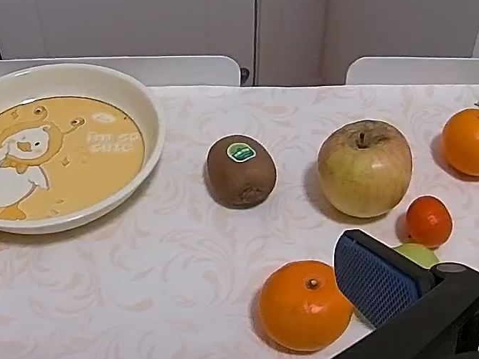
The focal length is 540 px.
(1) To decrease the gap between the large orange at (x=475, y=140) and the kiwi at (x=239, y=167) by moving only the large orange at (x=475, y=140), do I sweep it right or left in the image?
Solution: Left
(2) Scanning the image column by column from right to left, which do you reach first, the large orange at (x=475, y=140) or the kiwi at (x=239, y=167)?
Solution: The large orange
